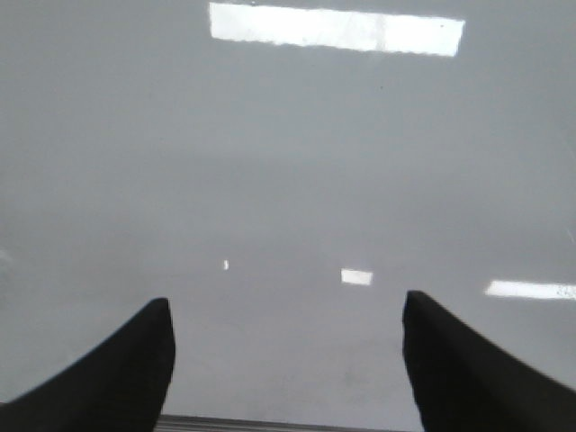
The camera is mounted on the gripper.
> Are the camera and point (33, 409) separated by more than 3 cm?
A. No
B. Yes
B
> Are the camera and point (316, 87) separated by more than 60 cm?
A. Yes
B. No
B
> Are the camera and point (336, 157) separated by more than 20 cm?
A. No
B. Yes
B
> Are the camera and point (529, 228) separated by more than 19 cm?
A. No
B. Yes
B
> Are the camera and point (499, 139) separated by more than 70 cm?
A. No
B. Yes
A
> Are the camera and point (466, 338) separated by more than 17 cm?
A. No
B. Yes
A
